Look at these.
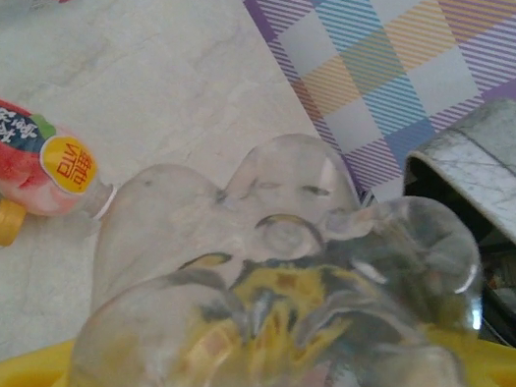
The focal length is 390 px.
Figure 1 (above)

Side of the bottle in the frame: left.
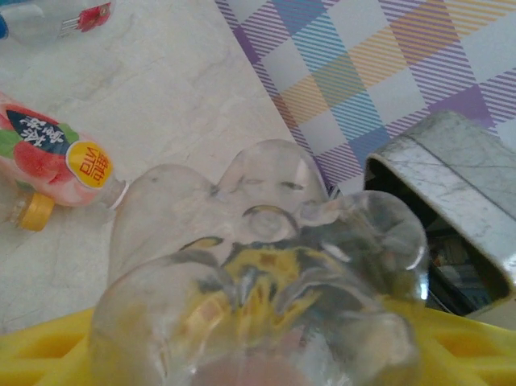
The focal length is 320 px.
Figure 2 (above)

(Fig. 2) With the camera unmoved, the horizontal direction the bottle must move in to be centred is right.
